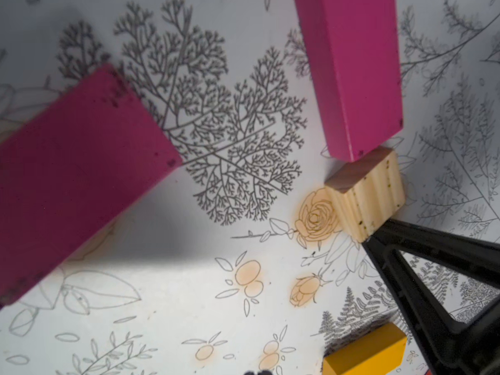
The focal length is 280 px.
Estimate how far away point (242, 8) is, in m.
0.087
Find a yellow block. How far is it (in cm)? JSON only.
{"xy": [370, 357], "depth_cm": 18.1}
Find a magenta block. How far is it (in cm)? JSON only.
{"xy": [345, 6], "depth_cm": 8.6}
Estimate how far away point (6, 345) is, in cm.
9.3
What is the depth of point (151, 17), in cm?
7.8
